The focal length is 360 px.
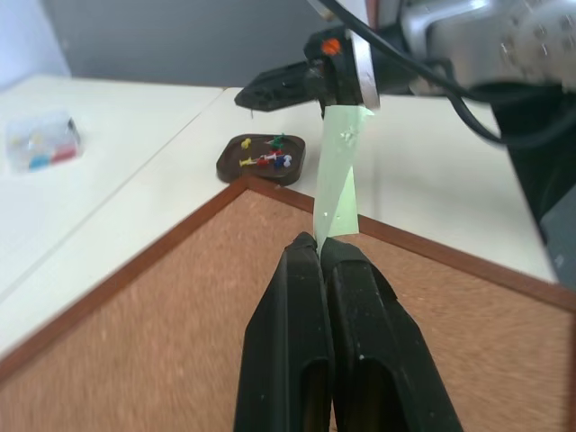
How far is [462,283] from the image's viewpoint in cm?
23.4

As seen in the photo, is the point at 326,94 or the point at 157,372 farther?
the point at 326,94

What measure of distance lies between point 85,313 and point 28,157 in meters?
0.26

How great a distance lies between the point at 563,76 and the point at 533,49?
25 millimetres

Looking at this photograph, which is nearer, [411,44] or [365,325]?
[365,325]

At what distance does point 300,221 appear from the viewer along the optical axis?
0.951 feet

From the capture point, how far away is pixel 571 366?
7.40 inches

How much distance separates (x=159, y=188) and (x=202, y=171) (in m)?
0.04

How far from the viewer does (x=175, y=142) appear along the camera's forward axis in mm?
406

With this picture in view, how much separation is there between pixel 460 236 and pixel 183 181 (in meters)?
0.25

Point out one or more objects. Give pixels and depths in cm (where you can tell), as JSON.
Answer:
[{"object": "pale green note", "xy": [341, 171]}, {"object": "small maroon tray", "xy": [234, 166], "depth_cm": 35.3}]

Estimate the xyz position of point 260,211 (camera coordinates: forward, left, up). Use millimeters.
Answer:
(302, 23, 7)

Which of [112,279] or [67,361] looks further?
[112,279]

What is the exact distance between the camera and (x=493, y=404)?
174 mm

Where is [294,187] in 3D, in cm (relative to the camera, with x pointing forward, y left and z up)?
(34.0, -0.7, 3.0)

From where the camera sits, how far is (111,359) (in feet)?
0.67

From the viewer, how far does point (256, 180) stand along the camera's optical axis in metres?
0.33

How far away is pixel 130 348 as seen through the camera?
0.685 feet
